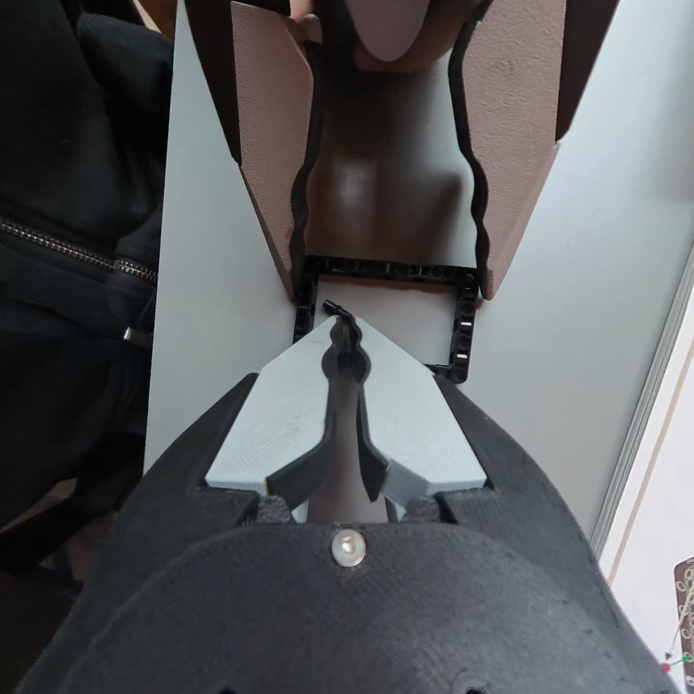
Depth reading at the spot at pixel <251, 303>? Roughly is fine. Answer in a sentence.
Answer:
It's about 16 cm away.
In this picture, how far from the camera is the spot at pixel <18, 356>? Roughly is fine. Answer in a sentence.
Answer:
That's 15 cm.
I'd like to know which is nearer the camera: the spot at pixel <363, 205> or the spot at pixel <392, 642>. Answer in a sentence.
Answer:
The nearer one is the spot at pixel <392, 642>.
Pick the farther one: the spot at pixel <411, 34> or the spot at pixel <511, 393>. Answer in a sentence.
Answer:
The farther one is the spot at pixel <511, 393>.
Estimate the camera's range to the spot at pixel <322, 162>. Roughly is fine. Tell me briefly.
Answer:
16 cm from the camera.
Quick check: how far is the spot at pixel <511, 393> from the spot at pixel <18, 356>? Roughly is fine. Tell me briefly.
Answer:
approx 25 cm
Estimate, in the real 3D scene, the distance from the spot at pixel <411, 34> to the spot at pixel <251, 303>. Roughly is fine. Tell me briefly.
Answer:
Just about 13 cm.
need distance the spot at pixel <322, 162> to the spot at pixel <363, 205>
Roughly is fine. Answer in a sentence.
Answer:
It comes to 3 cm.
